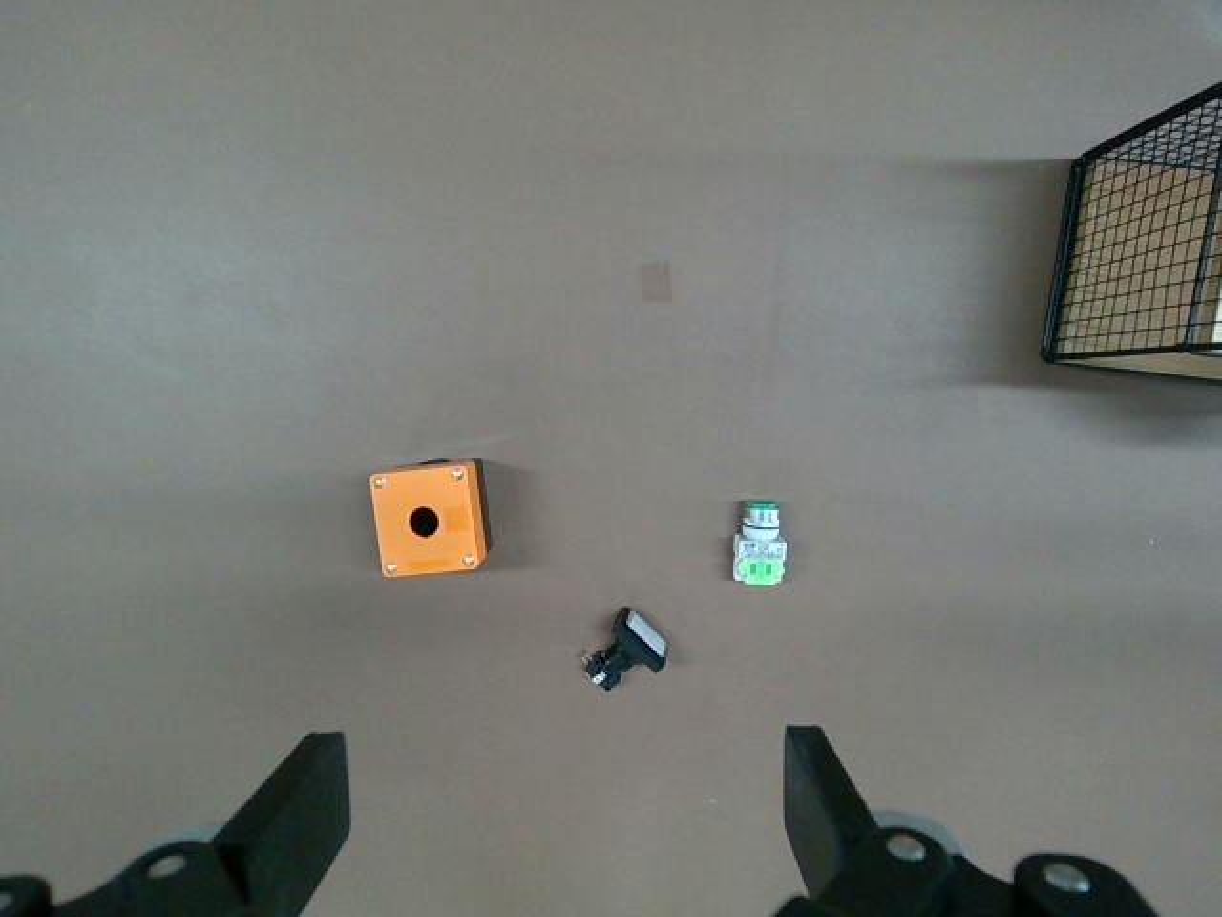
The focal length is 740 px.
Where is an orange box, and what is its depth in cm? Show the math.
Pixel: (430, 507)
Endpoints: (375, 525), (485, 512)
Size in pixels = √((485 − 375)² + (525 − 512)²) = 111 px
Physical size ≈ 8.0 cm
Depth = focal length × physical size / size in pixels = 740 × 8.0 / 111 = 53.3 cm
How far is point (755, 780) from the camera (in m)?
0.623
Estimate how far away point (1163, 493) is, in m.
0.593
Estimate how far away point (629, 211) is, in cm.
57.0
